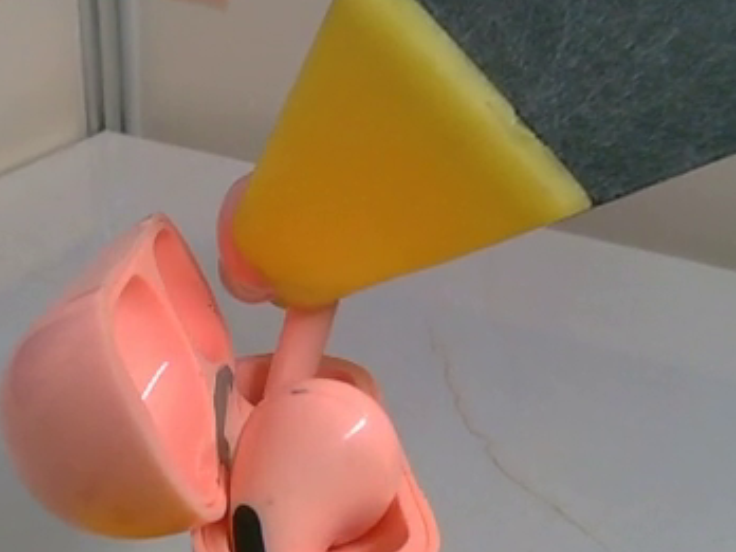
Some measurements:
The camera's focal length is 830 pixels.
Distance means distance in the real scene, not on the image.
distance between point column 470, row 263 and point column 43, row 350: 52.6 centimeters
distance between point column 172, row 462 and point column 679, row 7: 6.7 centimeters
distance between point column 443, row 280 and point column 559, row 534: 22.7 centimeters
